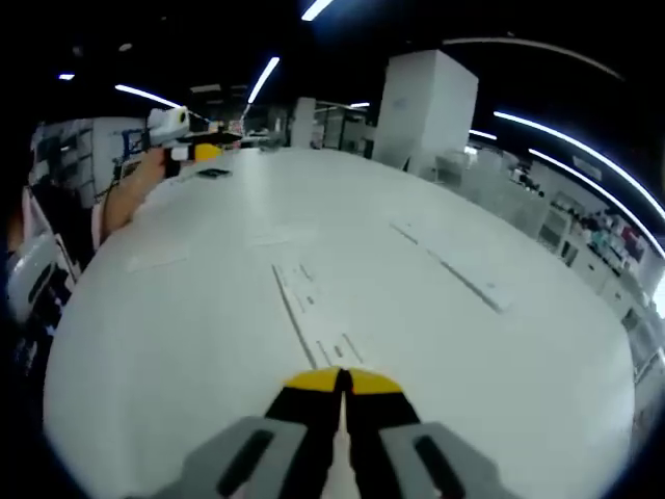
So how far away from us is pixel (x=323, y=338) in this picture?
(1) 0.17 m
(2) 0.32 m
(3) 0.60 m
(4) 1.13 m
1
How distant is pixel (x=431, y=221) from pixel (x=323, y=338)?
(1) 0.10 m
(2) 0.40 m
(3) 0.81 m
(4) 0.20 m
2
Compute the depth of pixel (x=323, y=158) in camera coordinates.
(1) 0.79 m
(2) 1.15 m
2
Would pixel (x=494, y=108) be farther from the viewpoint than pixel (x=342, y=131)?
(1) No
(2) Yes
1
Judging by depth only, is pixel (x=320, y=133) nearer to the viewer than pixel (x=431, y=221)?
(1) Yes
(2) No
2
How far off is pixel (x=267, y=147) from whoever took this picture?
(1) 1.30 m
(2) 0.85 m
1
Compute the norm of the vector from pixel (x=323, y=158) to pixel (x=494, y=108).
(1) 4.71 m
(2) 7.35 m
1
